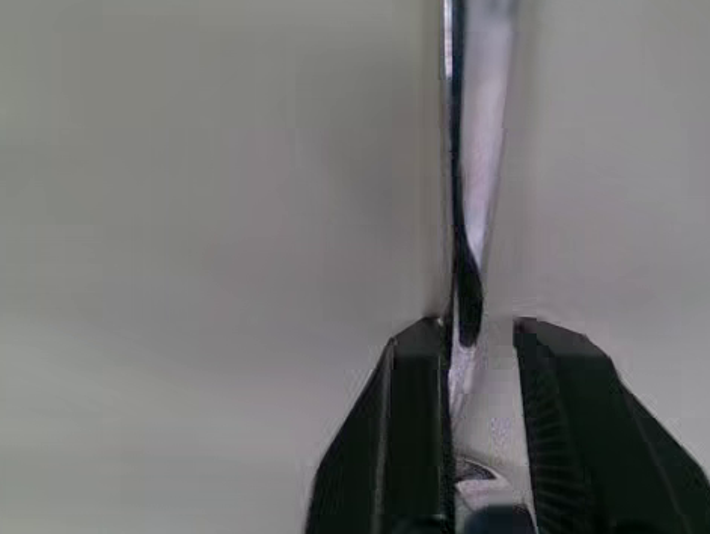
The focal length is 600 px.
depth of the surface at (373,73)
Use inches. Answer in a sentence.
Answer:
It's roughly 3in from the lens.
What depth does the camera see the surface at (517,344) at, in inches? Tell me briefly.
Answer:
4in or so.
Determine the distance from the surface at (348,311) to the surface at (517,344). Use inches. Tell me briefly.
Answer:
Somewhere around 1in.
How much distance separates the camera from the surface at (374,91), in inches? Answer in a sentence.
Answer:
It's roughly 3in from the lens.
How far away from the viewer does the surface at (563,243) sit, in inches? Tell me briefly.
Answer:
Somewhere near 4in.
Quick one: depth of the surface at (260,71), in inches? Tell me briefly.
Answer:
Approximately 3in.
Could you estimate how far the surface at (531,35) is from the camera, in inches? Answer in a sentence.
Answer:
I'd say 3in.
